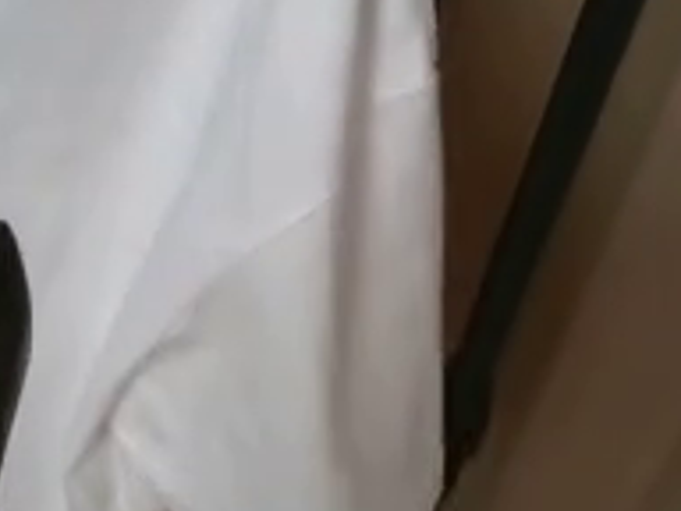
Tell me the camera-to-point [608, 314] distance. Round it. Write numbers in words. Ninety-three centimetres
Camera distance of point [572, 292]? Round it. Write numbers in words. Ninety-three centimetres
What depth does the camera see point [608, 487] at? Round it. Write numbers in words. One hundred six centimetres
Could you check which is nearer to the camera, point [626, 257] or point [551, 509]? Point [626, 257]
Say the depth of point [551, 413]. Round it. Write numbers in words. One hundred one centimetres
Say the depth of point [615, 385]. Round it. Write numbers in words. Ninety-eight centimetres
